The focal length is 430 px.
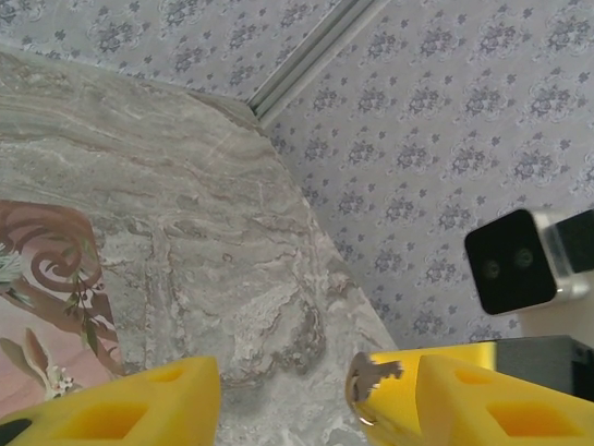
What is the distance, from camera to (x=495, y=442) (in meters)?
0.057

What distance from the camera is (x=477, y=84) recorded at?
1.989 feet

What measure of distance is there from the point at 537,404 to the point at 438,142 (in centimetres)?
62.2

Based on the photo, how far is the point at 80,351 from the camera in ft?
0.754

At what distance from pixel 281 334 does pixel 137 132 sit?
0.929ft

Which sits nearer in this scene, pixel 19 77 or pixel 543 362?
pixel 543 362

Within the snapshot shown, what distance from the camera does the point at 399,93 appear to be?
2.202 feet

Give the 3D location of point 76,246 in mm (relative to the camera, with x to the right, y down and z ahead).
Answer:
(-134, 15, 263)

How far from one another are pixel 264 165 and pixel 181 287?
0.296 meters

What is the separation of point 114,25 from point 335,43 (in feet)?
1.163

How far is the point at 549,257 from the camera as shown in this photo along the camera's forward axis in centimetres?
17.1

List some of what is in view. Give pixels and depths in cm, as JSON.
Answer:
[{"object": "pink box", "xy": [23, 316], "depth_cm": 22.0}]

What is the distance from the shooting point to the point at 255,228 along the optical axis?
55.3cm

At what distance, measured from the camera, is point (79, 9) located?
0.461 metres

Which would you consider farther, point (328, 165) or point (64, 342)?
point (328, 165)

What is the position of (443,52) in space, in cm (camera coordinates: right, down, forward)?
(21.9, -25.5, 62.8)

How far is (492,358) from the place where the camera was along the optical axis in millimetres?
121

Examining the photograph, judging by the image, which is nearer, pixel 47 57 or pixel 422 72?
pixel 47 57
